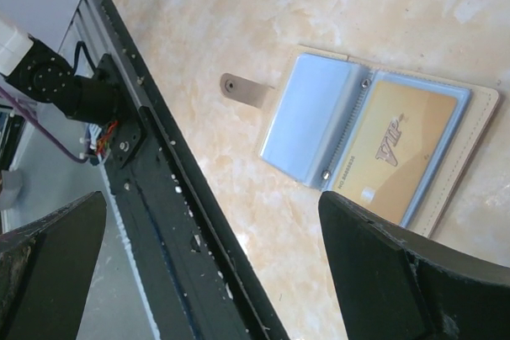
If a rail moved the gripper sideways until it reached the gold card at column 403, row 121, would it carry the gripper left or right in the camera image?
right
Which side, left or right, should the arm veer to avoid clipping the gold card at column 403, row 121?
left
